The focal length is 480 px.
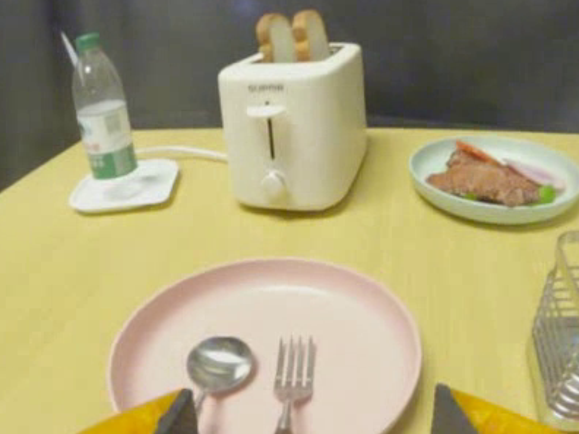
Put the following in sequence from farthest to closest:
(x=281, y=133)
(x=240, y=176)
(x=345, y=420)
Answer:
1. (x=240, y=176)
2. (x=281, y=133)
3. (x=345, y=420)

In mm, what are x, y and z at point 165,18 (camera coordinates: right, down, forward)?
(-248, -444, 844)

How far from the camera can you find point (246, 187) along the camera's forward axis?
53.0 centimetres

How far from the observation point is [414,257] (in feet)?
1.410

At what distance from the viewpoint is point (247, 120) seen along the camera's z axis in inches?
18.81

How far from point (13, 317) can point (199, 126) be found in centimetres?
64.6

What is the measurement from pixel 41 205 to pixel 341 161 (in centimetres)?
42.0

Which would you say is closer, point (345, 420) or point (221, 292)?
point (345, 420)

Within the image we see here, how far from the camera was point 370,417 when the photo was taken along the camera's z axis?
264mm

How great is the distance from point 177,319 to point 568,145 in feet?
2.046

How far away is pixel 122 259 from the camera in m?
0.470

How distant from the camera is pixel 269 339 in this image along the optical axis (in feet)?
1.122

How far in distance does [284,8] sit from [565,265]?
72.6cm

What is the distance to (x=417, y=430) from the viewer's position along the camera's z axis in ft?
0.844

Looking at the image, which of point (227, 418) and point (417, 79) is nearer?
point (227, 418)

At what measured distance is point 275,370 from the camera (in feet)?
1.029

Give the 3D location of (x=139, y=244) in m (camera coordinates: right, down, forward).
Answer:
(-0.160, 0.034, 0.494)

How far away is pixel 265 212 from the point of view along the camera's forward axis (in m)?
0.537

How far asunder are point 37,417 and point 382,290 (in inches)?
10.95

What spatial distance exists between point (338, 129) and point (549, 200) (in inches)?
9.61

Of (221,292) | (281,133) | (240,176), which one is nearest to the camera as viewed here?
(221,292)

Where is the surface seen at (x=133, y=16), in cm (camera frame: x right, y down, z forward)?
(-32.2, -46.2, 85.7)

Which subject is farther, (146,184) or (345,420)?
(146,184)
